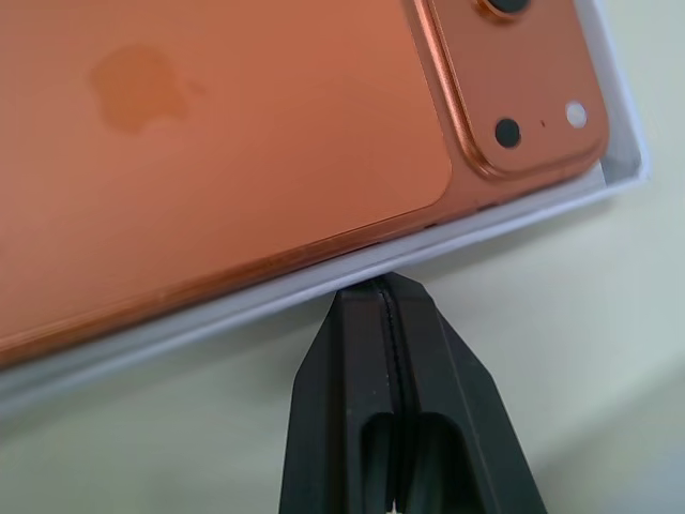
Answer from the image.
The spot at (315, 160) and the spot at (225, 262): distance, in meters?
0.025 m

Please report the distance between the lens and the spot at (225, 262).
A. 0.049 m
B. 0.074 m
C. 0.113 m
B

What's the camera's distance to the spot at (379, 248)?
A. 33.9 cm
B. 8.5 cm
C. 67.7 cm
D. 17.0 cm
B

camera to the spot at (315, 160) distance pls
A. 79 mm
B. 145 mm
A

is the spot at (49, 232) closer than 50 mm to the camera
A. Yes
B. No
B

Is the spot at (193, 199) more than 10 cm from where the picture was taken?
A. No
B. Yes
A

